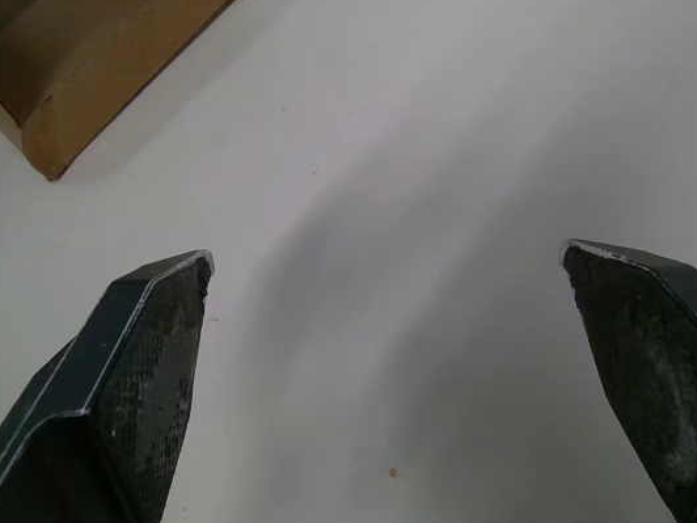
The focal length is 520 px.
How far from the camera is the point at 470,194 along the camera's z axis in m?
0.135

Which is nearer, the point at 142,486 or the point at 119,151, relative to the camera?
the point at 142,486

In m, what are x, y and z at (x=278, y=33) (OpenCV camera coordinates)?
(-0.025, -0.083, 0.182)

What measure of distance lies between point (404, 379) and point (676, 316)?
61 mm

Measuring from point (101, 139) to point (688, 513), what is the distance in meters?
0.191

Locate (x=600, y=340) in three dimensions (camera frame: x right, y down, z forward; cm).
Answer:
(4.4, 1.4, 8.9)

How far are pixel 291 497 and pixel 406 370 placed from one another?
37mm

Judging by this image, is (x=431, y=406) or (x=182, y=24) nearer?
(x=431, y=406)

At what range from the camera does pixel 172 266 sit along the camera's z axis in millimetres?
88

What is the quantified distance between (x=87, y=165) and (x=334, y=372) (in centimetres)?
11.9

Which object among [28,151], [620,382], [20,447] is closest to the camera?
[20,447]

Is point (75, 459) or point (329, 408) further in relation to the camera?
point (329, 408)

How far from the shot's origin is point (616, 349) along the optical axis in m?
0.084

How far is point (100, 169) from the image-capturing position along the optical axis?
173 millimetres

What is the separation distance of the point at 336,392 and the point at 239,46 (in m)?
0.132

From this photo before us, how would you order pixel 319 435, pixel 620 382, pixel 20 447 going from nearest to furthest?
pixel 20 447 → pixel 620 382 → pixel 319 435

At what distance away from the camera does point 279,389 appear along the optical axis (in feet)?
0.401

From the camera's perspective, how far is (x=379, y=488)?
0.107 meters

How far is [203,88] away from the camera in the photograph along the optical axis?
0.179 meters

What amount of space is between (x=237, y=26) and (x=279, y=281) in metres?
0.111

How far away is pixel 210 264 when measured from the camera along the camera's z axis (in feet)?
0.365

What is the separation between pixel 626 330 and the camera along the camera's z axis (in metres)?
0.080

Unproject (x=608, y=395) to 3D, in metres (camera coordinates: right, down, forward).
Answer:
(0.044, 0.023, 0.087)
